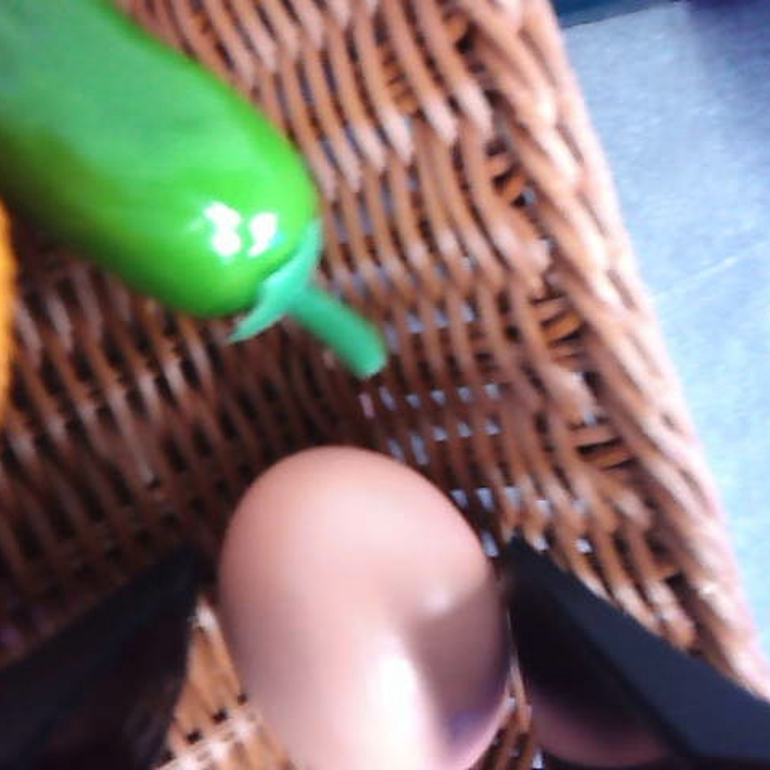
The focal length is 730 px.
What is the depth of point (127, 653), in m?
0.089
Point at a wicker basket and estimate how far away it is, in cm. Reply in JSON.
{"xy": [502, 243], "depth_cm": 10.8}
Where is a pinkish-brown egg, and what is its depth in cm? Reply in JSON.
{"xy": [356, 620], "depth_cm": 9.7}
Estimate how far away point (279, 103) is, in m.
0.119
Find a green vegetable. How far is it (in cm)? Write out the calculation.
Position in the image: (116, 145)
Opposite edges: (64, 243), (191, 59)
Size in pixels = √((191 − 64)² + (243 − 59)²) = 224 px
True size ≈ 3.0 cm
Depth = focal length × true size / size in pixels = 730 × 3.0 / 224 = 9.8 cm
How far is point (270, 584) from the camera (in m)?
0.101
